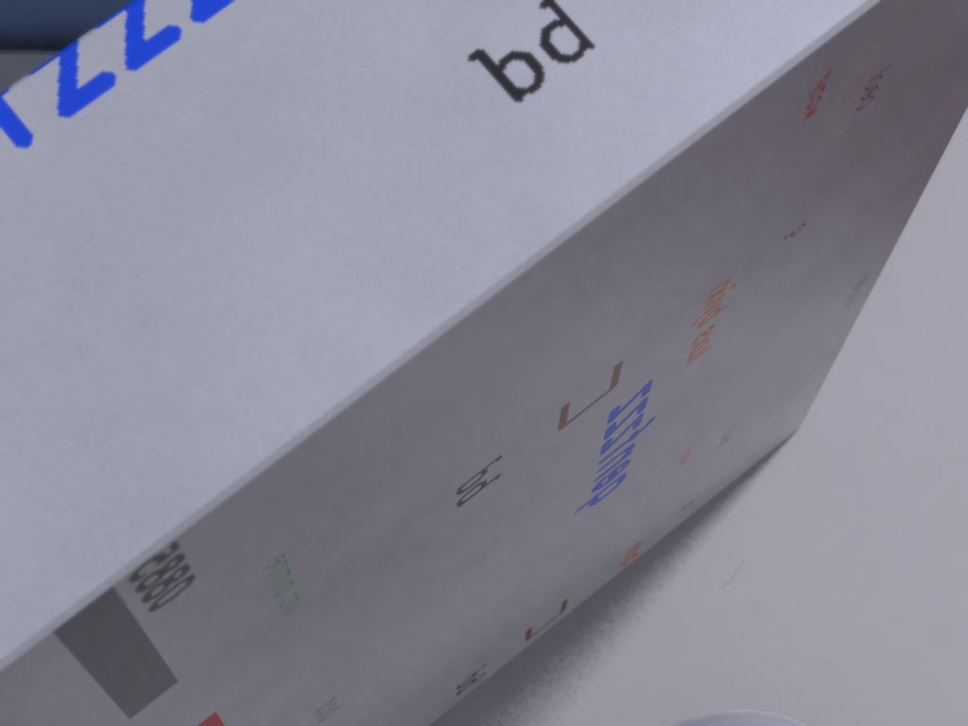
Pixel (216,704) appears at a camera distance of 34.6cm.
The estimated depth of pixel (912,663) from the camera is 53.3cm.
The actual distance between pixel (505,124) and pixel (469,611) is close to 18.0cm.
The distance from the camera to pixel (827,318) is 44.5cm.
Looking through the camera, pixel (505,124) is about 27.2cm away.
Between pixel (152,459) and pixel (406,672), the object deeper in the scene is pixel (406,672).
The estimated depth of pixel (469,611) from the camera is 43.6cm.
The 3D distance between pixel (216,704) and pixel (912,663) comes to 23.4cm.
